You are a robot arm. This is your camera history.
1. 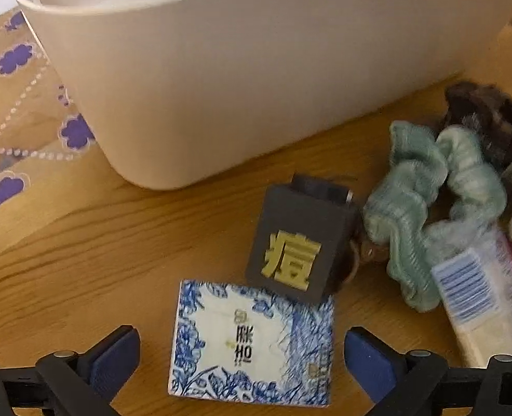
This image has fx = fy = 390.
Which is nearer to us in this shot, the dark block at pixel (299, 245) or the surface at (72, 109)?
the dark block at pixel (299, 245)
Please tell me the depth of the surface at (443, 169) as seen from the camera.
around 180 millimeters
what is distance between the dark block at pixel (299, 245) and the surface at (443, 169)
around 93 millimeters
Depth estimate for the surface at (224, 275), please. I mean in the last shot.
around 171 millimeters
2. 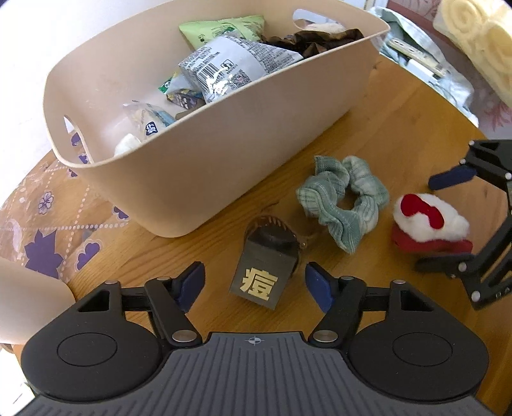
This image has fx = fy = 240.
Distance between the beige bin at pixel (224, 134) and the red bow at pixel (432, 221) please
around 160 millimeters
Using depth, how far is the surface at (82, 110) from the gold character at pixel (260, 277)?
around 230 millimeters
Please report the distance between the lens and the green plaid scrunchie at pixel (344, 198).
around 203 millimeters
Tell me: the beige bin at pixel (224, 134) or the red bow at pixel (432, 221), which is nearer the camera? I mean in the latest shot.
the beige bin
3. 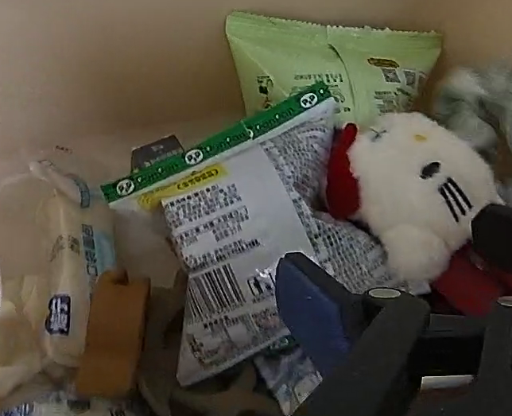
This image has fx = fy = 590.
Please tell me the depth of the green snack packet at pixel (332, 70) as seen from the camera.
around 256 millimeters
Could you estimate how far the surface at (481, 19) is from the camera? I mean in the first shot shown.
around 156 millimeters
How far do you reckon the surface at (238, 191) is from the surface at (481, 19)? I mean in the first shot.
around 157 millimeters
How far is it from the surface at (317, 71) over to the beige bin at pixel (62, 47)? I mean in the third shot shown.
around 111 millimeters
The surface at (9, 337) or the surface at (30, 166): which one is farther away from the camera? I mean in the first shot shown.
the surface at (30, 166)
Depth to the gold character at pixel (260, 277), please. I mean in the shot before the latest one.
around 142 millimeters
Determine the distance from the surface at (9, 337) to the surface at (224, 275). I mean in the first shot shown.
around 108 millimeters
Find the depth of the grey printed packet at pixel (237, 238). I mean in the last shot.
around 207 millimeters
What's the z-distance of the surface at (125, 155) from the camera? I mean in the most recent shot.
around 279 millimeters
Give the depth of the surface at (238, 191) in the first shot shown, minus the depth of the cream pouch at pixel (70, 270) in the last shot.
-42 millimeters
